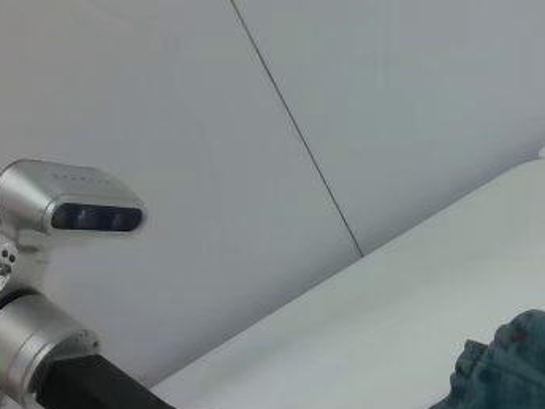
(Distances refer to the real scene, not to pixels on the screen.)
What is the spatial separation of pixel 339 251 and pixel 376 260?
0.06 m

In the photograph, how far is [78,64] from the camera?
0.84m

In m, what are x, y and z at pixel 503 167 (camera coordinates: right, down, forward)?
(0.236, -0.038, 0.974)

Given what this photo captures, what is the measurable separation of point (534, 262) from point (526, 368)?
0.651 ft

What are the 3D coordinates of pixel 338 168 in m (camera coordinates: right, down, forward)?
(0.064, -0.035, 0.928)

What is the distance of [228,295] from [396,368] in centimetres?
29.6

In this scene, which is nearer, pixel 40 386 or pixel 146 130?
pixel 40 386

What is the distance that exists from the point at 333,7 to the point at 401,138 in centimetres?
14.5

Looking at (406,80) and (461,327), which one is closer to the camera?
(461,327)

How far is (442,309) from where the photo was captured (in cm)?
70.4

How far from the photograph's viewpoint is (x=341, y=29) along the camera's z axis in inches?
35.73

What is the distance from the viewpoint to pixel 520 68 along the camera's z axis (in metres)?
0.96

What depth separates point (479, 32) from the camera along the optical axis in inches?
37.22

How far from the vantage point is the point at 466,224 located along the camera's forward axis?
857 millimetres

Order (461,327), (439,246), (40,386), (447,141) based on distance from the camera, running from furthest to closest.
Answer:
(447,141) → (439,246) → (461,327) → (40,386)

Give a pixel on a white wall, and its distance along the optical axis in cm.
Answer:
(346, 26), 90.8 cm

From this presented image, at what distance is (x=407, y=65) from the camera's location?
0.93 m

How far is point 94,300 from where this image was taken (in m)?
0.88
